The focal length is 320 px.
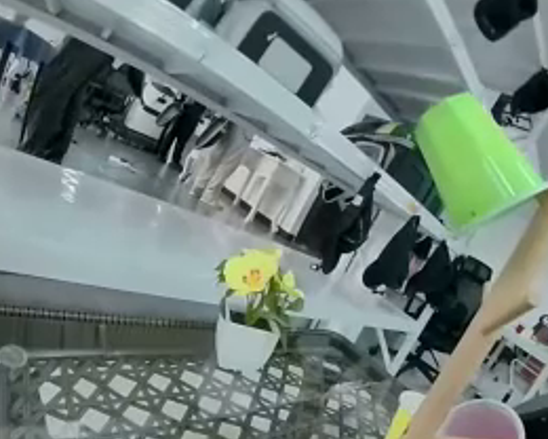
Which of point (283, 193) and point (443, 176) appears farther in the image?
point (283, 193)

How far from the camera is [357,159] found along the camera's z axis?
75.6cm

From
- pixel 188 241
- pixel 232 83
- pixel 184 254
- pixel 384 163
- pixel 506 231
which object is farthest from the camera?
pixel 506 231

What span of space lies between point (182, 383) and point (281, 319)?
0.138 metres

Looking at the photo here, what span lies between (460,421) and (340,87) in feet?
12.440

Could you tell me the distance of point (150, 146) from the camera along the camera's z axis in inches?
199.21

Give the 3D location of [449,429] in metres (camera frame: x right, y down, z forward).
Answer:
(0.115, 0.148, 0.168)

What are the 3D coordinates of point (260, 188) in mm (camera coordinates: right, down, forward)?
(-163, -361, 4113)

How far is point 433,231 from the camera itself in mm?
1041

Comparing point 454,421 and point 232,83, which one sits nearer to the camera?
point 454,421

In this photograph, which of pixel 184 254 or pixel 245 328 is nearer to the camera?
pixel 245 328

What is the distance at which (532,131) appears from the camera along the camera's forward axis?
1206 mm

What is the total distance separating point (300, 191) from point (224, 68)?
11.266 feet

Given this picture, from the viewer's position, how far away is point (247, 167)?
440.4cm

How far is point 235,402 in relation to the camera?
0.354 m

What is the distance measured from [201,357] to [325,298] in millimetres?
608

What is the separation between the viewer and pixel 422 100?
1226 millimetres

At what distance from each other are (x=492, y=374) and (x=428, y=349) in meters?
1.027

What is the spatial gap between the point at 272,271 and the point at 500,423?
28.1cm

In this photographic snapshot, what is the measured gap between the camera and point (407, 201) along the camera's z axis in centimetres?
90.6

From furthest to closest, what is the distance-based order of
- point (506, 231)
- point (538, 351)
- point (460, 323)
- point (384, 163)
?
point (506, 231) > point (460, 323) > point (538, 351) > point (384, 163)

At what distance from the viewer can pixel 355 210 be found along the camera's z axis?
2.445 feet

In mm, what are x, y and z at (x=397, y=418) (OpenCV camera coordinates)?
(129, 231, 304)
